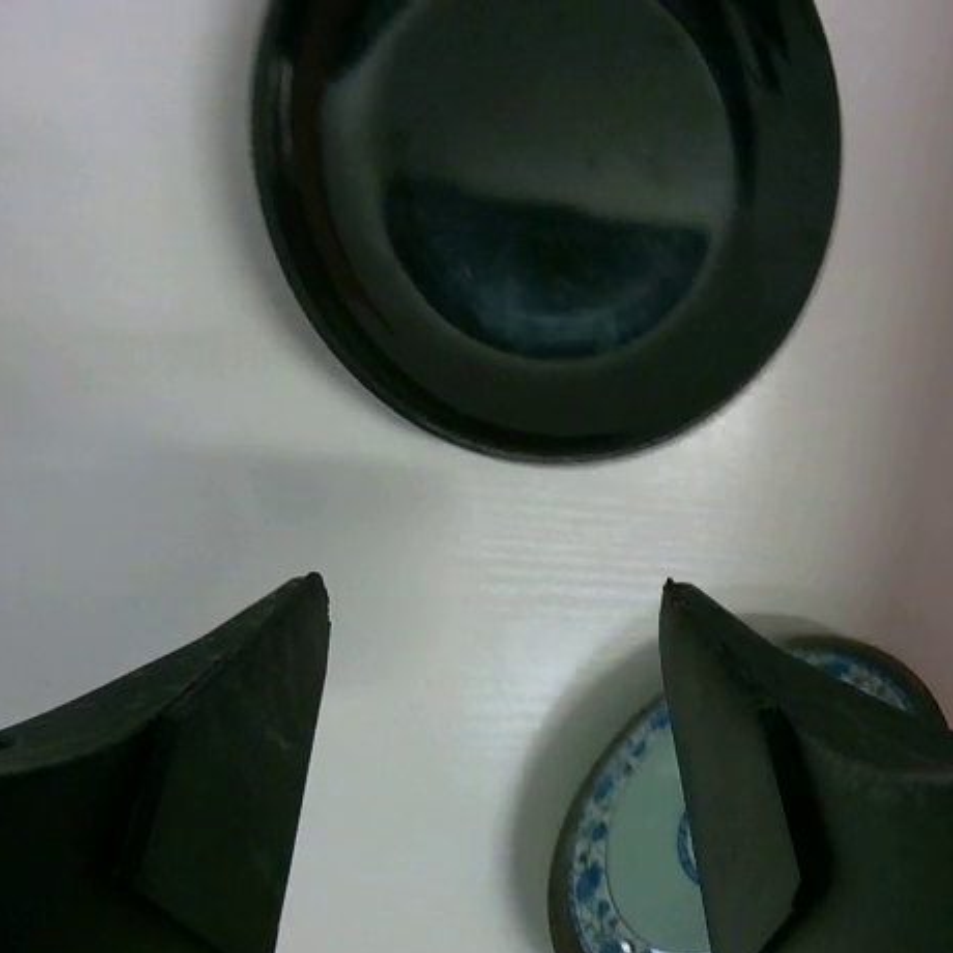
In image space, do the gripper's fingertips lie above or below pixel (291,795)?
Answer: above
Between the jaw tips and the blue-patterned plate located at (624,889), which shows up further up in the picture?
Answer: the jaw tips
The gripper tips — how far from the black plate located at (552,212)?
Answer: around 111 millimetres
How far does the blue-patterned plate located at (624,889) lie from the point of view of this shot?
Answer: around 263 millimetres
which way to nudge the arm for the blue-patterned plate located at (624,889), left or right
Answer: right
